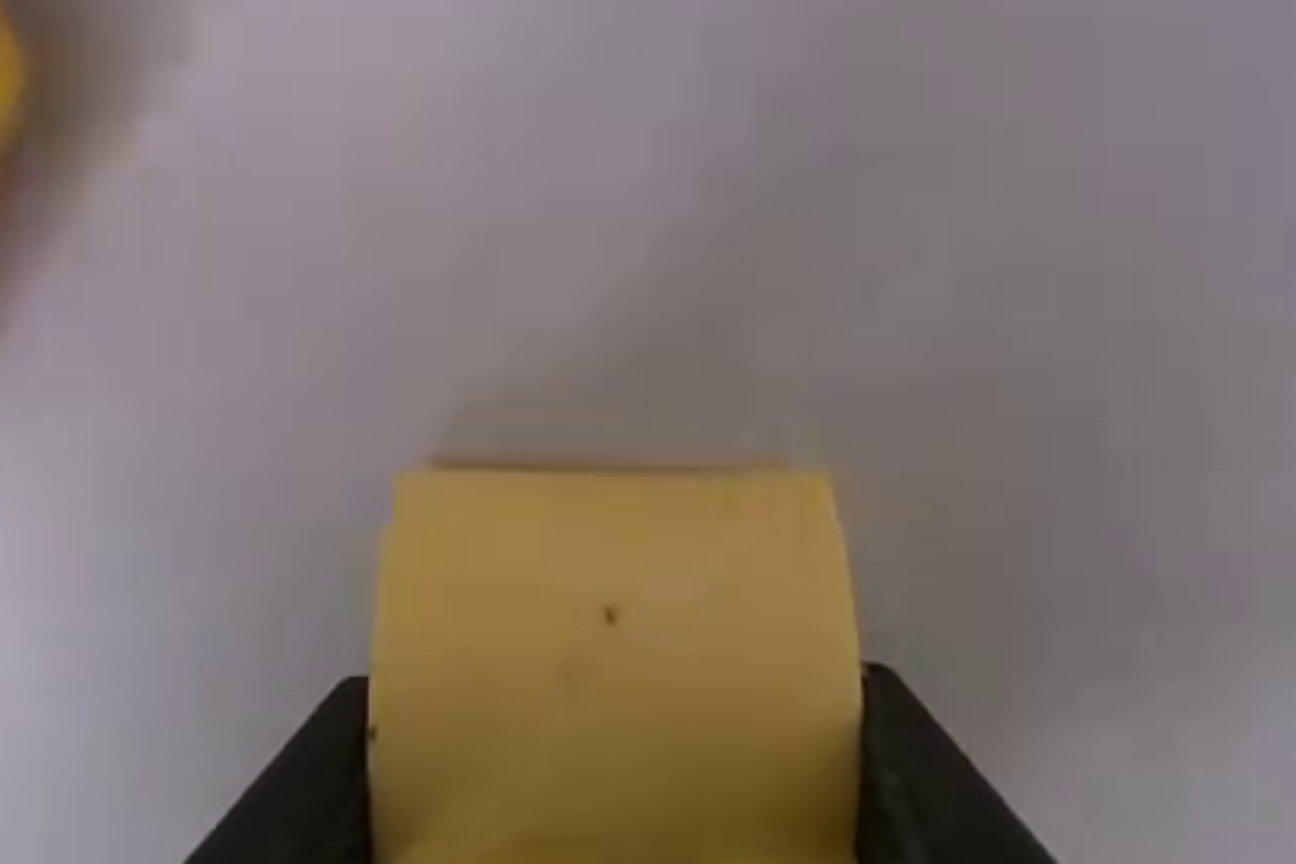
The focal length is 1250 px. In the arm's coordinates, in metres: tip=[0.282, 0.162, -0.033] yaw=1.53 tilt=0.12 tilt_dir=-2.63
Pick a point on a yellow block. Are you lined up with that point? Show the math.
Yellow block: pixel (614, 655)
Spot straight below the gripper: (610, 741)
Offset right in the image ≈ 0.001 m
Offset up in the image ≈ 0.017 m
Image right, in the arm's axes = (cos(yaw), sin(yaw)) = (cos(1.53), sin(1.53)) = (0.041, 0.999)
Image up, in the arm's axes = (-sin(yaw), cos(yaw)) = (-0.999, 0.041)
Move = offset right × image right + offset up × image up = 0.001 × (0.041, 0.999) + 0.017 × (-0.999, 0.041) = (-0.017, 0.002) m
Goal = tip + move = (0.282, 0.162) + (-0.017, 0.002) = (0.265, 0.164) m
Distance to move = √((-0.017)² + 0.002²) = 0.017 m
Lined up (within 0.02 m)? 0.017 < 0.02, so yes
